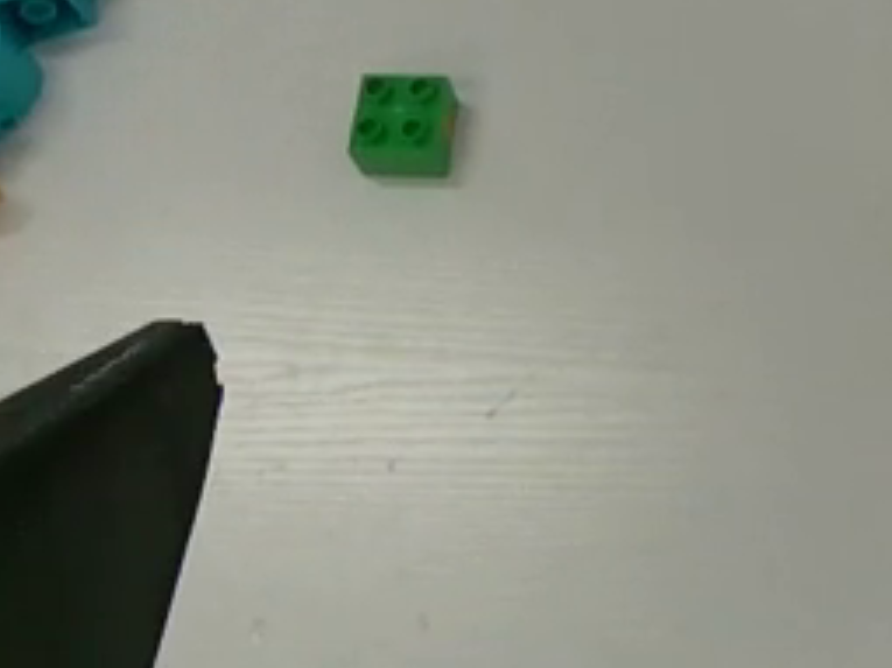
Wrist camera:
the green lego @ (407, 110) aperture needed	4cm
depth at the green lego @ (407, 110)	48cm
